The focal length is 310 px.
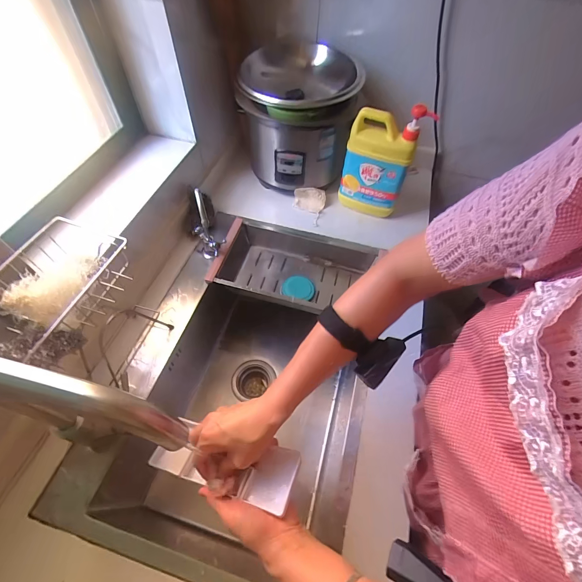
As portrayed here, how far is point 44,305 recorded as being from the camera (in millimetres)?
338

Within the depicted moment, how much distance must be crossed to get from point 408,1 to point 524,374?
0.82 metres

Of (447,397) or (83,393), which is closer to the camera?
(83,393)

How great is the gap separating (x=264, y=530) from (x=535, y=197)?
429 millimetres

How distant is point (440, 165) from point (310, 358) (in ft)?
2.63

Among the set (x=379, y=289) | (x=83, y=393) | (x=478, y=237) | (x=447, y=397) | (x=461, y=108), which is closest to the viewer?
(x=83, y=393)

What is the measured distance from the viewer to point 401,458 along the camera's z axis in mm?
515

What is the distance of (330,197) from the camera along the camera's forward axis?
34.20 inches

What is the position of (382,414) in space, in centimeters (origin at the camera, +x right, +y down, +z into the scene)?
(15.8, 21.3, 54.1)

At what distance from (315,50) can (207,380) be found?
39.63 inches

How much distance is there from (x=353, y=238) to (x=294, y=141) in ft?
0.90

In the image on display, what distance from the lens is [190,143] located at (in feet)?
2.48

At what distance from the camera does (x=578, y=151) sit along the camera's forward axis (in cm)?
20.8

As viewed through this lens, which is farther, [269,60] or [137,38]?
[269,60]

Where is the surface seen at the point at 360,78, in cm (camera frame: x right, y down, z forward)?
(14.8, -44.9, 66.2)

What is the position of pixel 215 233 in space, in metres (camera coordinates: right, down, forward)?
(-0.213, -0.163, 0.882)

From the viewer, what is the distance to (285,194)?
856 mm

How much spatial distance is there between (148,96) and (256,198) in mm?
330

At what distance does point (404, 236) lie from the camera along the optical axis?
0.83 meters

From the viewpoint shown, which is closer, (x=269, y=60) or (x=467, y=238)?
(x=467, y=238)

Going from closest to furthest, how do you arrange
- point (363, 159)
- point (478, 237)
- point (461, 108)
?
point (478, 237)
point (363, 159)
point (461, 108)

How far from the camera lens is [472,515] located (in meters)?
0.25

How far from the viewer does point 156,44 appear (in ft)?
1.87
